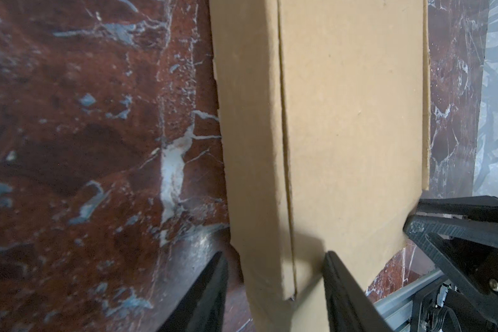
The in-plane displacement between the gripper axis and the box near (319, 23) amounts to 0.8 in to the right and 3.5 in up.
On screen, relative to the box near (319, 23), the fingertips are lower.
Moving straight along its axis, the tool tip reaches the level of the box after 1.5 in.
